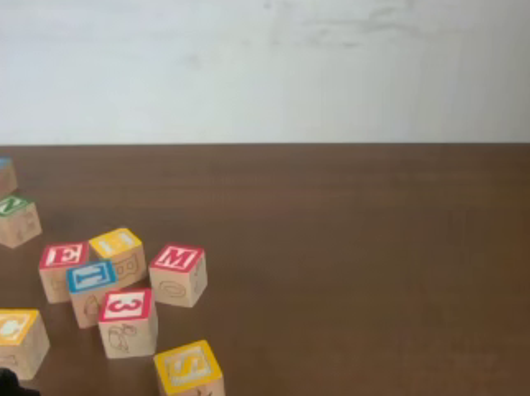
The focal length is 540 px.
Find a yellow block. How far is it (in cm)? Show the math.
Position in the image: (188, 367)
Endpoints: (159, 376), (214, 358)
Size in the image = sqrt((214 - 159)^2 + (376 - 358)^2) = 58 px
Real size: about 3.0 cm
Distance from the camera = focal length * real size / size in the image = 540 * 3.0 / 58 = 27.9 cm
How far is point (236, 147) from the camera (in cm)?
62.5
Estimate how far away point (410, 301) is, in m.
0.382
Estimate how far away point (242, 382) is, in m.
0.318
